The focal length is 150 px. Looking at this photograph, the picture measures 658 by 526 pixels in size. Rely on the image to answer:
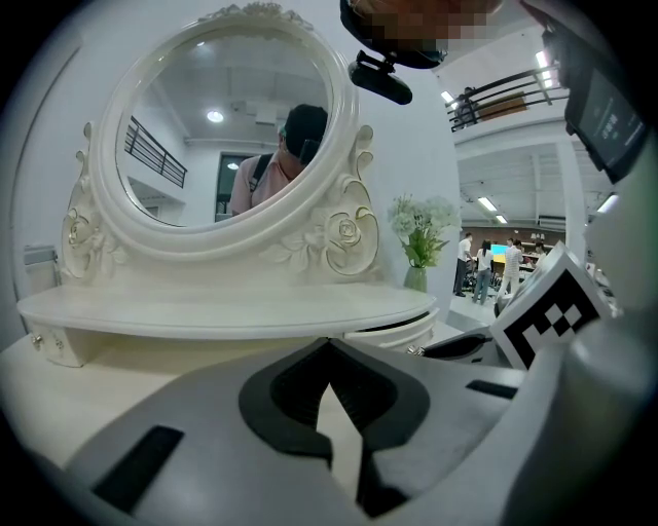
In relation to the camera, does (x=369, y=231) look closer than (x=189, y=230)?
No

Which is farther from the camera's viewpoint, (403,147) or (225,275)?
(403,147)

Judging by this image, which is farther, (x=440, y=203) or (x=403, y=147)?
(x=403, y=147)

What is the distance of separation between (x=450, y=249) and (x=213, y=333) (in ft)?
2.411

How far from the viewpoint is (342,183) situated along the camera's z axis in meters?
0.246

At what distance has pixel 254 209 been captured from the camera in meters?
0.200

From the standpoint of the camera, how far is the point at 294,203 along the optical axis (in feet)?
0.719

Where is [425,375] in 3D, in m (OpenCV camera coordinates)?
(0.042, 0.049, 0.052)

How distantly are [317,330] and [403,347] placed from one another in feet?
0.356

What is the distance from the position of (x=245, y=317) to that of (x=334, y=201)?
0.712ft

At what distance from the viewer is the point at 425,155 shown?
0.402m

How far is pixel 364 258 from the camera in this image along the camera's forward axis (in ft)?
0.949

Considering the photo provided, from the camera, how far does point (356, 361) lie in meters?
0.072

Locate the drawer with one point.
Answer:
(396,332)

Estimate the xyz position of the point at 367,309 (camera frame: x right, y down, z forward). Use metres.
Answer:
(0.045, 0.055, 0.175)

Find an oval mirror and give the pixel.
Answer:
[221, 135]

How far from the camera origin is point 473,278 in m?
3.330

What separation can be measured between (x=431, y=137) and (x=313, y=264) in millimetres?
635

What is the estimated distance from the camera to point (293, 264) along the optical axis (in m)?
0.244
